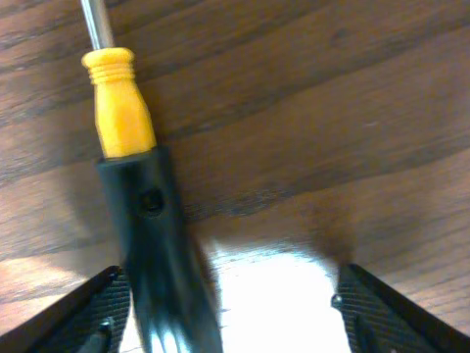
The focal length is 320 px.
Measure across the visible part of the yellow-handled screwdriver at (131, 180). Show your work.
Actual span ≈ 1.6 cm
Edges: (103, 188), (171, 170)
Span in the image = √((171 − 103)² + (188 − 170)²) = 70 px
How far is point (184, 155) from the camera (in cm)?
8.7
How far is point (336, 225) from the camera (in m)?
0.091
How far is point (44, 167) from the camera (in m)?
0.089
